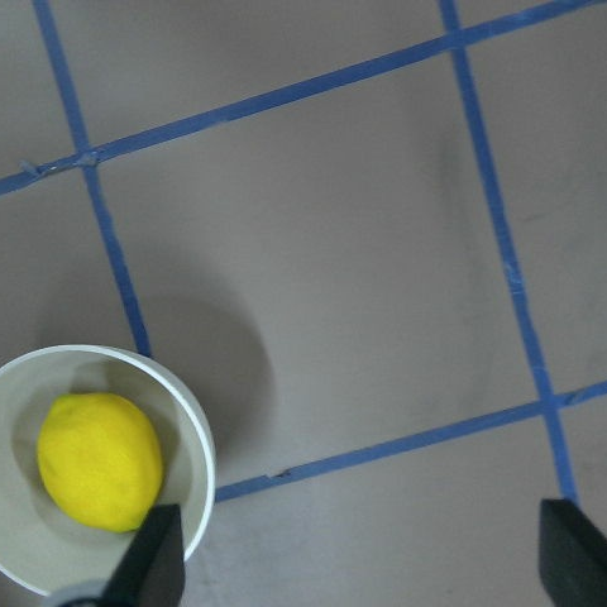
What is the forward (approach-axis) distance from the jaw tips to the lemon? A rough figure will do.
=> 186 mm.
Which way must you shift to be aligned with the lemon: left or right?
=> Left.
